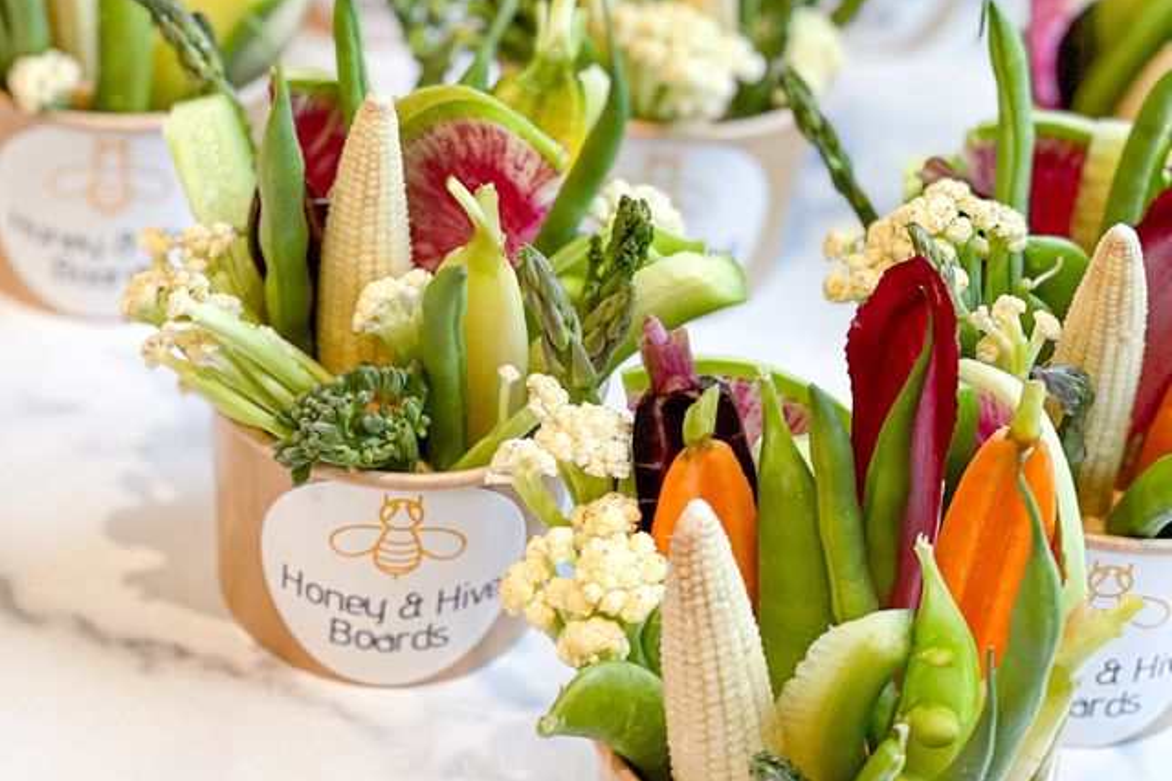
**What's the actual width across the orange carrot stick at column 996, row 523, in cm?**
2.2

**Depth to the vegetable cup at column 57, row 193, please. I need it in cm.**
90.8

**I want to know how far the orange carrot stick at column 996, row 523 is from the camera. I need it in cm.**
70.5

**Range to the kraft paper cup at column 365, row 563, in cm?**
77.9

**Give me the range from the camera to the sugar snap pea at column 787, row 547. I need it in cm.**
71.3

